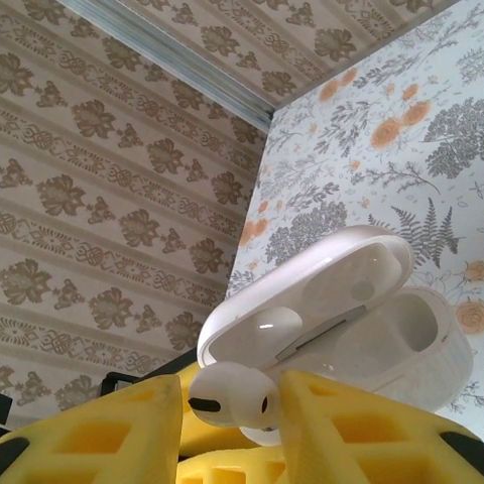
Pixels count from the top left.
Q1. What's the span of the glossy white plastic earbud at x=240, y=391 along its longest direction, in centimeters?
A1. 2.1 centimeters

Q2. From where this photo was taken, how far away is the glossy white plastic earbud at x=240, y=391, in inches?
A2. 3.6 inches

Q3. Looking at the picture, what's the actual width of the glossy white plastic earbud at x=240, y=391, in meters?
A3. 0.014 meters

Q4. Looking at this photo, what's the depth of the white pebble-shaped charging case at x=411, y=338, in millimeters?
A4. 93 millimeters

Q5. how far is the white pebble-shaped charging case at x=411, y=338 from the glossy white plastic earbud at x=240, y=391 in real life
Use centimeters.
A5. 4.3 centimeters

